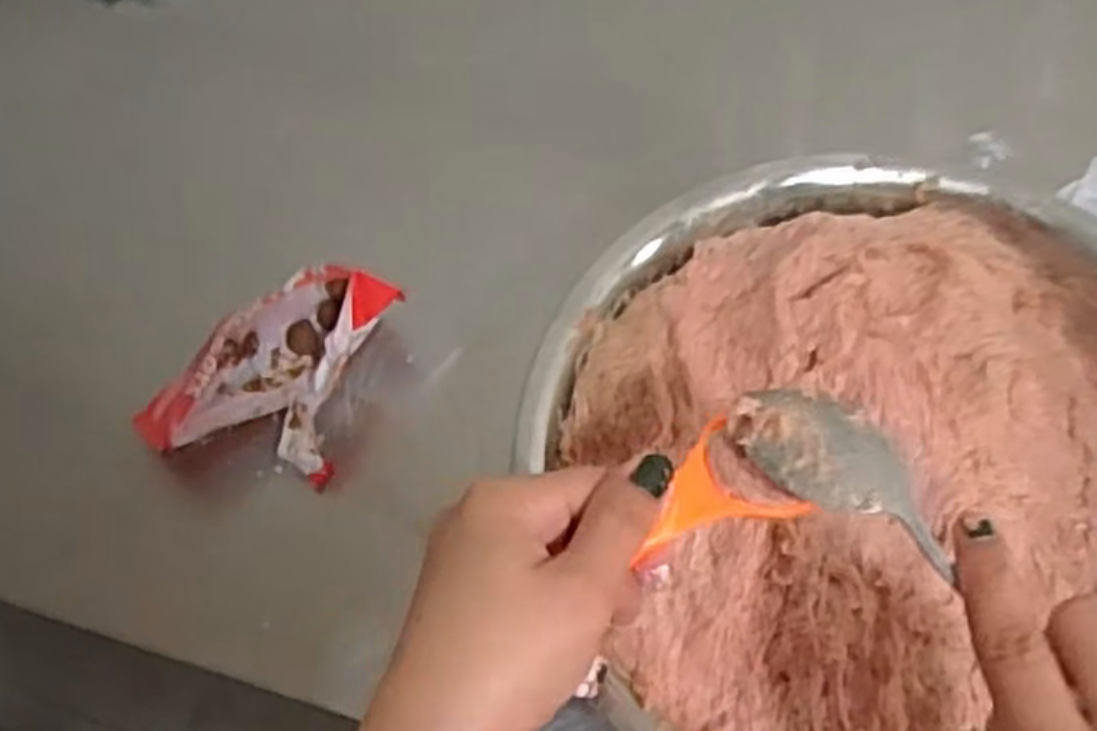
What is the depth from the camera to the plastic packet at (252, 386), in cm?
54.2
